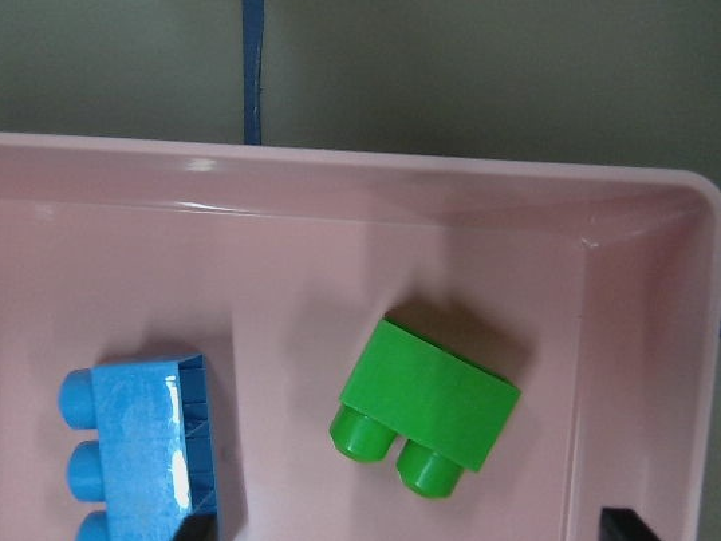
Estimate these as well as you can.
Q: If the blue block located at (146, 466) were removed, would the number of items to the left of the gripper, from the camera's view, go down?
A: Yes.
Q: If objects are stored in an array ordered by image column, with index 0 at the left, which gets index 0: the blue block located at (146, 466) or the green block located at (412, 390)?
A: The blue block.
